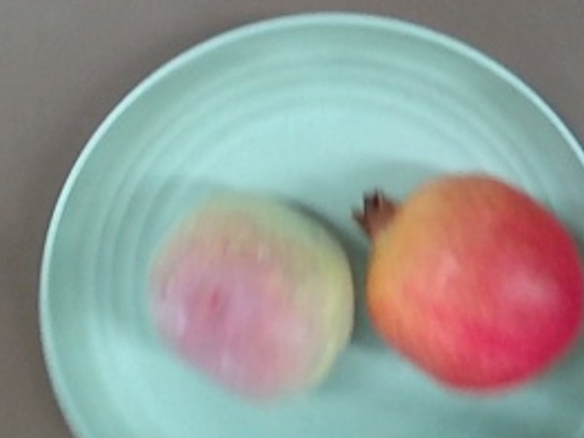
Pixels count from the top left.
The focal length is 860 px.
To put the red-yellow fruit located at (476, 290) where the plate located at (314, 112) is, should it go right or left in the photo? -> Left.
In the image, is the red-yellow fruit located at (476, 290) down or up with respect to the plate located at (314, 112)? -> Down.
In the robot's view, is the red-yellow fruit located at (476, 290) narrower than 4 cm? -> No.
